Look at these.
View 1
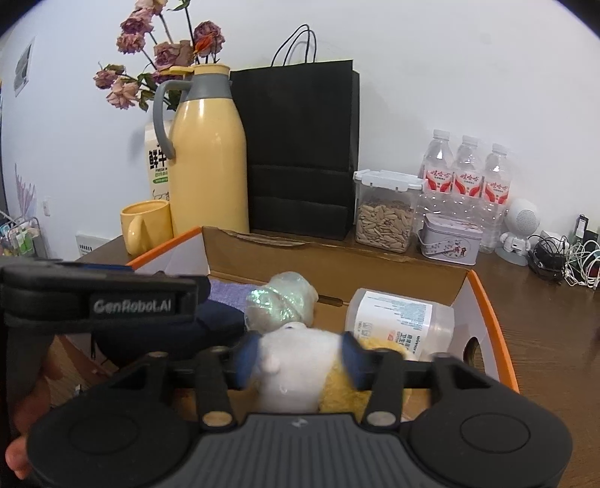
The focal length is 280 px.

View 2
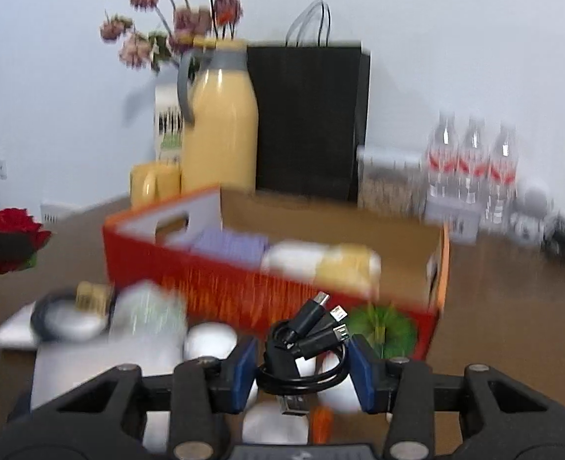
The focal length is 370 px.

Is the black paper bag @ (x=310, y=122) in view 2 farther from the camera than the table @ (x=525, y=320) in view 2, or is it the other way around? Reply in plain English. From the camera's viewpoint, the farther of the black paper bag @ (x=310, y=122) in view 2 and the table @ (x=525, y=320) in view 2 is the black paper bag.
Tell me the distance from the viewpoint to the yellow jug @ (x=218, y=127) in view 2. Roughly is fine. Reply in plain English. The depth of the yellow jug @ (x=218, y=127) in view 2 is 60 cm.
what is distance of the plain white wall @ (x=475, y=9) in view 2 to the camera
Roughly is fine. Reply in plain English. The distance between the lens and the plain white wall @ (x=475, y=9) in view 2 is 57 cm.
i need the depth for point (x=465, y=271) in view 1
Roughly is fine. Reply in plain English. The depth at point (x=465, y=271) in view 1 is 25 cm.
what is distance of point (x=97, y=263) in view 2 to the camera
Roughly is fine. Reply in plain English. The distance between the camera and point (x=97, y=263) in view 2 comes out to 42 cm.
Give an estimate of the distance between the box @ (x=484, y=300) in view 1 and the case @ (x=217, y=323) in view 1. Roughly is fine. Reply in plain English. In the real scene, the box @ (x=484, y=300) in view 1 and the case @ (x=217, y=323) in view 1 are separated by 22 cm, point to point.
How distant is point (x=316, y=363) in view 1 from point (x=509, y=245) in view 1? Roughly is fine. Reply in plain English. Point (x=509, y=245) in view 1 and point (x=316, y=363) in view 1 sit about 52 cm from each other.
